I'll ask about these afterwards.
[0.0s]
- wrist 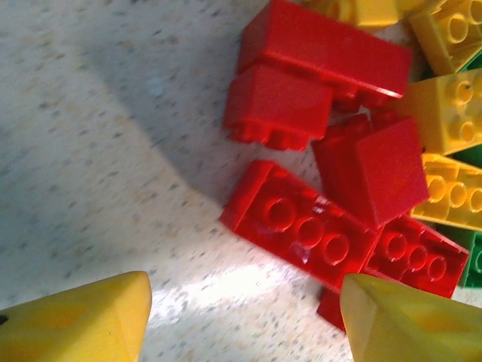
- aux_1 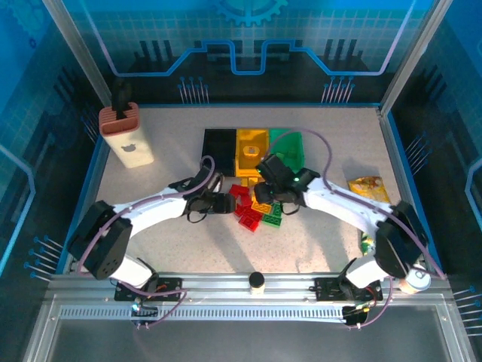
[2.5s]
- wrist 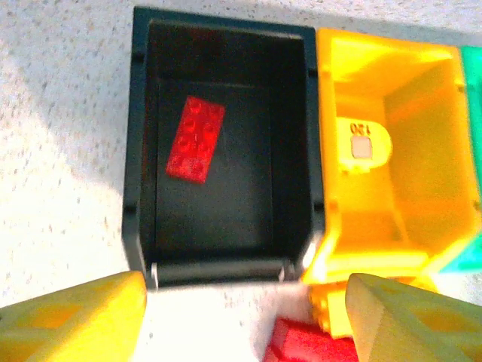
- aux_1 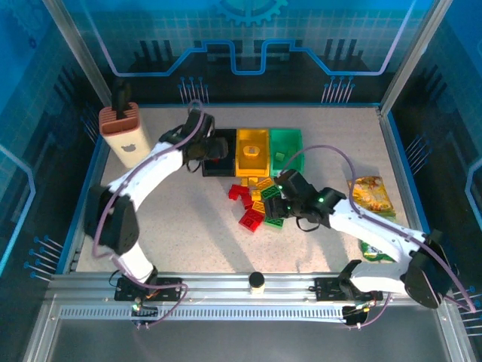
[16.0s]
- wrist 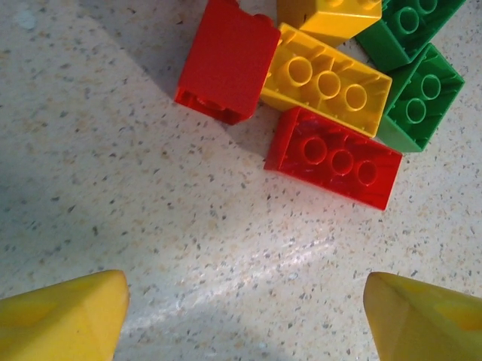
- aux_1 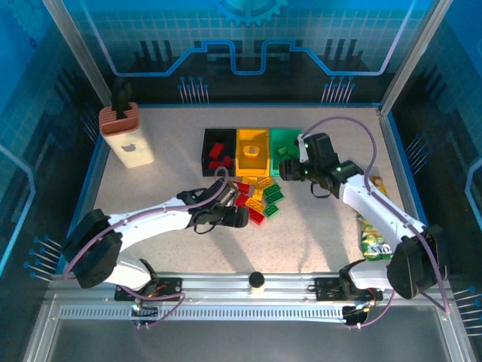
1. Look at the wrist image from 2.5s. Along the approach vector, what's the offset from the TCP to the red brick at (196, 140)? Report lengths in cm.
about 15 cm
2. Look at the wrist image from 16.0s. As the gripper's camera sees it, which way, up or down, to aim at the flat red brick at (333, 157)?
up
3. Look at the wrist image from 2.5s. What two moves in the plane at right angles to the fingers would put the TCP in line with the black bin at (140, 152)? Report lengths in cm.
left by 6 cm and up by 1 cm
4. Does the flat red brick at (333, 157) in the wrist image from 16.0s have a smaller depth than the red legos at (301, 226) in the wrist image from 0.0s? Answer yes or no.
no
